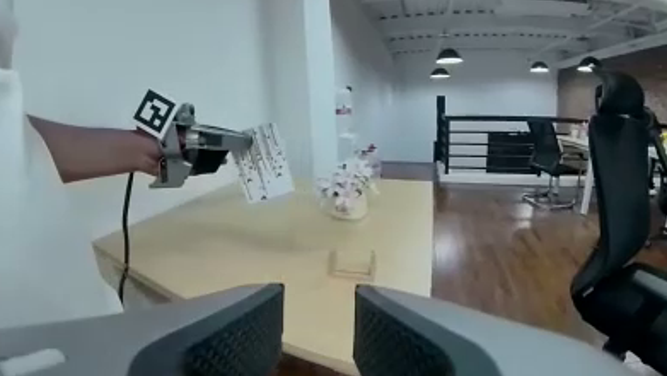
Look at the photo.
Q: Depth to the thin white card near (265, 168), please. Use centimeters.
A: 42.8 cm
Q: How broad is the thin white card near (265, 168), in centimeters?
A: 8.4 cm
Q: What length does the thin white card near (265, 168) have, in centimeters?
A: 12.3 cm
